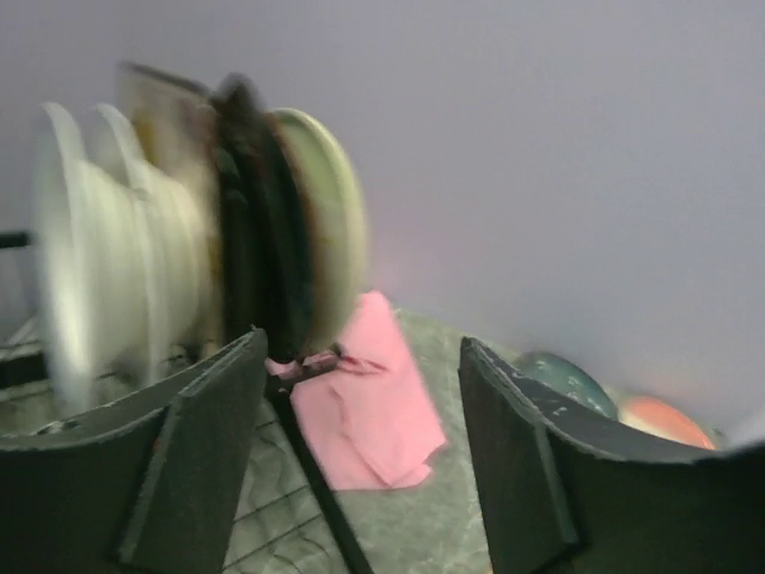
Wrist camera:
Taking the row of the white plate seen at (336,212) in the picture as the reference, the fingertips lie below it.
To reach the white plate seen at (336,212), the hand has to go left.
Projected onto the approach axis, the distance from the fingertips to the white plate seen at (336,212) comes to 0.168 m.
